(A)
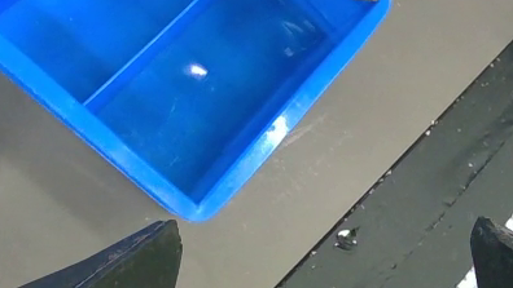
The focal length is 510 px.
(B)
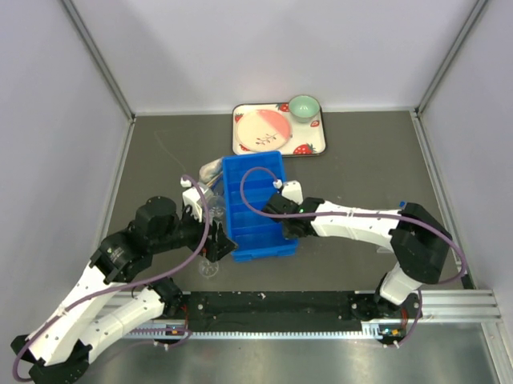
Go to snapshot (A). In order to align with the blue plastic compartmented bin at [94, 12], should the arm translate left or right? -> Left.
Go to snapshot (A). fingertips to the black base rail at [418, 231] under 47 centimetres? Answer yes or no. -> Yes.
